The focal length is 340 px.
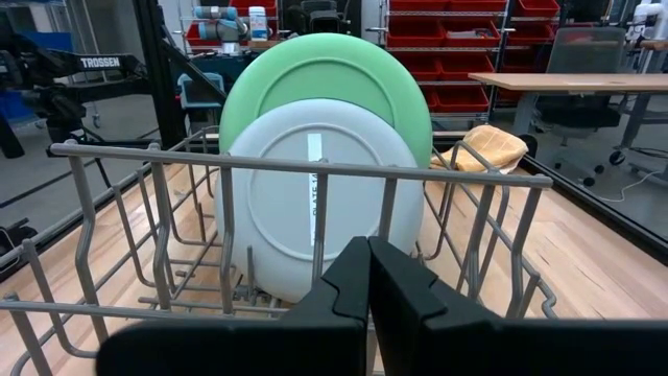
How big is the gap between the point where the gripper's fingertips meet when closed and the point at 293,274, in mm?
166

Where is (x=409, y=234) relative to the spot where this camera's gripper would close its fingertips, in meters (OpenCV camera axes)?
(0.049, 0.018, 0.163)

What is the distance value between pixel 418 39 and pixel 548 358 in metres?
3.72

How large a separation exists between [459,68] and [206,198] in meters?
3.56

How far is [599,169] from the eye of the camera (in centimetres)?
273.6

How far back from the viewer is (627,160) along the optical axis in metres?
2.88

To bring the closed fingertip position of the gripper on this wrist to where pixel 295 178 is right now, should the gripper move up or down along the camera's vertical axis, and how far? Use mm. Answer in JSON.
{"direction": "up", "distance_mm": 28}

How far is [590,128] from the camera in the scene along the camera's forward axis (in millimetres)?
2426

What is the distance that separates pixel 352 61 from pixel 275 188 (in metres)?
0.15

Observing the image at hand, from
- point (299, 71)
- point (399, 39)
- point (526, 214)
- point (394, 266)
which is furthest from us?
point (399, 39)

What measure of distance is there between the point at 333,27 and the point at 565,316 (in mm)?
503

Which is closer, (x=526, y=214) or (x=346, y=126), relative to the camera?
(x=526, y=214)

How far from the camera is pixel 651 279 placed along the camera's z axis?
350mm

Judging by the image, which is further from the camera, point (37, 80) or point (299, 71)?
point (37, 80)

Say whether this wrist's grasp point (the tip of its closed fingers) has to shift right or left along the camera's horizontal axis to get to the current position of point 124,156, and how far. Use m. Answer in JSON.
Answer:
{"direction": "left", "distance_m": 0.095}

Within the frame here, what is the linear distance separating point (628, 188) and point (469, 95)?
1675 millimetres

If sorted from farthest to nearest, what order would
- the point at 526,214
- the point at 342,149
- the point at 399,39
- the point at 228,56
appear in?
1. the point at 399,39
2. the point at 228,56
3. the point at 342,149
4. the point at 526,214

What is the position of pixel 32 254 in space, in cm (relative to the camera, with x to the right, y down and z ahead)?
(-17.0, 3.6, 18.7)

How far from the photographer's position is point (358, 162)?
280 mm

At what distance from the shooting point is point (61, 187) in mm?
2731

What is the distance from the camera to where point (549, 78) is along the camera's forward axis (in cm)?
224.8

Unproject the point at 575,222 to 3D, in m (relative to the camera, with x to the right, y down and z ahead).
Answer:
(0.328, 0.046, 0.456)

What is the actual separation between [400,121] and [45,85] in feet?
2.44

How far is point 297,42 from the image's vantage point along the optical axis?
33.3 centimetres

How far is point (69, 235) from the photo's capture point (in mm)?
434

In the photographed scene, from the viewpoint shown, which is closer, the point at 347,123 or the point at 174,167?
the point at 347,123

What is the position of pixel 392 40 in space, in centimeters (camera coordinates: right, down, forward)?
(56.8, -148.5, 333.6)
